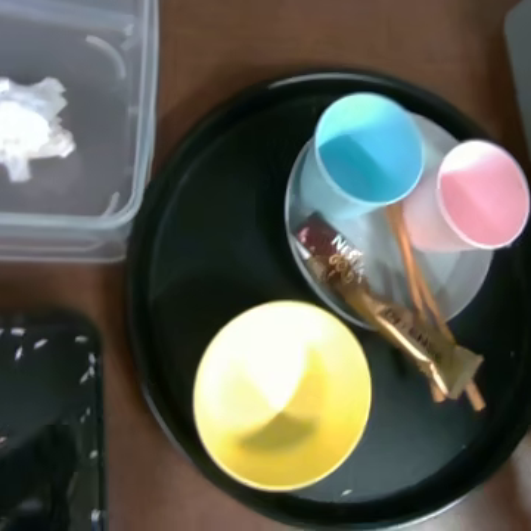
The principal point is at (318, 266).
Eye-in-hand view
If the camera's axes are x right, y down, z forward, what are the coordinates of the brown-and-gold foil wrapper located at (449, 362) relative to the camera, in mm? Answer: 95, 69, 344
